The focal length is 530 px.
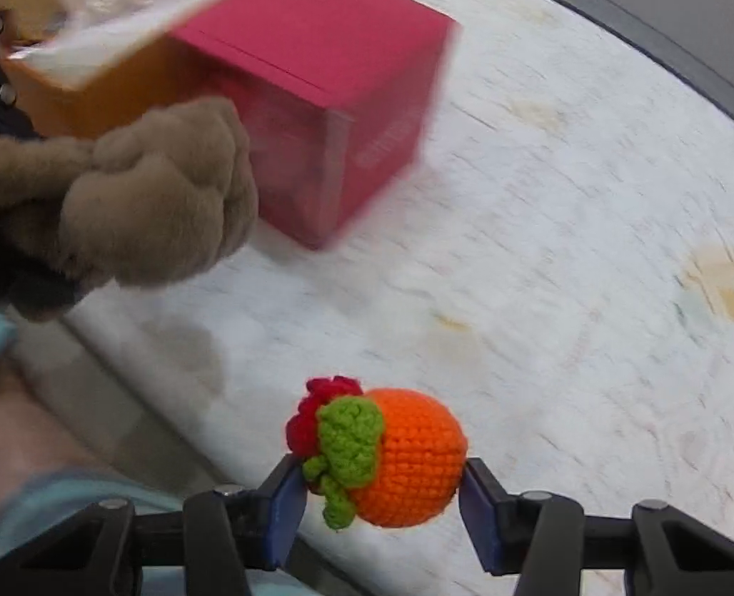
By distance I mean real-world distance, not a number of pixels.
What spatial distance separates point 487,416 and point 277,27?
0.238 m

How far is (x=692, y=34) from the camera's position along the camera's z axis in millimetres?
1224

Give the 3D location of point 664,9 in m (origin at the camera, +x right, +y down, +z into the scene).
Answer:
(0.860, -0.880, 1.237)

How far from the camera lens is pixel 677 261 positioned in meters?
0.352

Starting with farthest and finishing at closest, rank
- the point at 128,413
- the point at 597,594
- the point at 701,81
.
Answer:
the point at 701,81, the point at 128,413, the point at 597,594

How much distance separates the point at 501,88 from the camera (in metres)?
0.420

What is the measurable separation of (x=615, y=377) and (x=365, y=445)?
226mm

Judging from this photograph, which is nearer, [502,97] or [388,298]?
[388,298]

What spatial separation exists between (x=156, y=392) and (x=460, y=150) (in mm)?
260

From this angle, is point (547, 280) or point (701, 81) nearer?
point (547, 280)

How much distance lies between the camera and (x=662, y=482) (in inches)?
10.69

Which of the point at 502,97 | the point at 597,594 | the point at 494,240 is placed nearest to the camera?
the point at 597,594

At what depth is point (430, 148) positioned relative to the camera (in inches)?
14.62

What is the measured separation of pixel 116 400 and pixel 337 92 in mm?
213

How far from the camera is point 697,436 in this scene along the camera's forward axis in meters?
0.286

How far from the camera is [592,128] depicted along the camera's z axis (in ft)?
1.349

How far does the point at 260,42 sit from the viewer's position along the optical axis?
245 mm

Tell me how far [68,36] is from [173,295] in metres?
0.208

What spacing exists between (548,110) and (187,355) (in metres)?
0.341

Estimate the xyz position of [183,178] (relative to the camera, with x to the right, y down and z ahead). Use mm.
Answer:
(-56, -37, 154)

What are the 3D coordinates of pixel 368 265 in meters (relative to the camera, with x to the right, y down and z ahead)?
(0.001, -0.020, 0.319)

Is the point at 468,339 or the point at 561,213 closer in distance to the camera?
the point at 468,339

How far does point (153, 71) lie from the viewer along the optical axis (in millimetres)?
259
